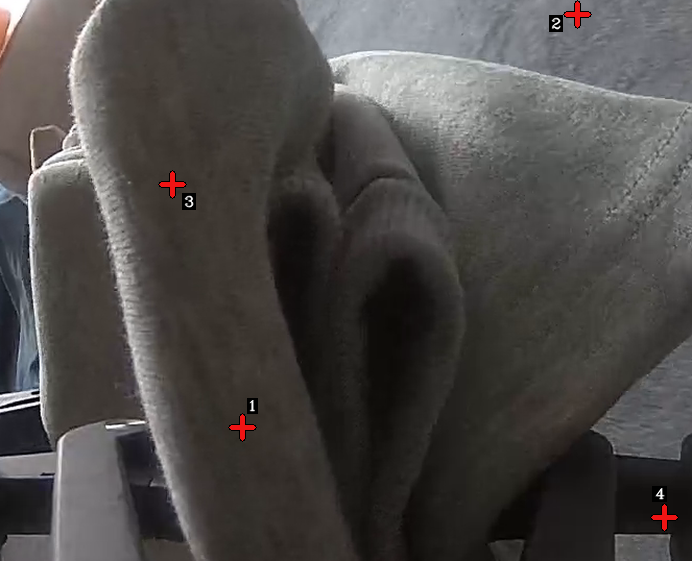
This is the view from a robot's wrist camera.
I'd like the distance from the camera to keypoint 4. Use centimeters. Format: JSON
{"estimate_cm": 8.0}

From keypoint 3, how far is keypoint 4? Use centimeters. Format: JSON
{"estimate_cm": 6.4}

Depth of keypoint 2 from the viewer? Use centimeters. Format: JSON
{"estimate_cm": 33.8}

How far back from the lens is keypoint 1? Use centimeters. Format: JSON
{"estimate_cm": 7.3}

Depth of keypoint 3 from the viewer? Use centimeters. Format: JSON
{"estimate_cm": 7.3}

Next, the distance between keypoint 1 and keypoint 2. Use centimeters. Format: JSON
{"estimate_cm": 32.0}

